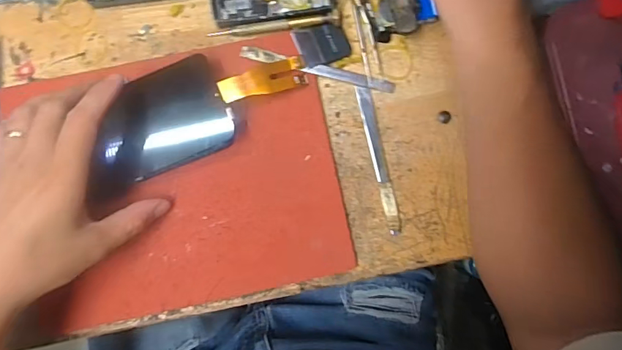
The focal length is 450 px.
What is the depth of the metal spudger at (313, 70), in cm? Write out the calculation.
Edge pixels: (241, 50), (395, 89)
Physical size: about 13.1 cm
Size in the image = sqrt((395 - 241)^2 + (89 - 50)^2) = 159 px
Distance from the camera = focal length * physical size / size in the image = 450 * 13.1 / 159 = 37.1 cm
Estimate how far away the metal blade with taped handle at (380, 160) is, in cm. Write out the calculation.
Edge pixels: (362, 87), (395, 235)
Physical size: about 12.6 cm
Size in the image = sqrt((395 - 362)^2 + (235 - 87)^2) = 152 px
Distance from the camera = focal length * physical size / size in the image = 450 * 12.6 / 152 = 37.3 cm
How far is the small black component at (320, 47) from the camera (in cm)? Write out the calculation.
Edge pixels: (298, 51), (345, 33)
Physical size: about 4.2 cm
Size in the image = sqrt((345 - 298)^2 + (51 - 33)^2) = 50 px
Distance from the camera = focal length * physical size / size in the image = 450 * 4.2 / 50 = 37.8 cm
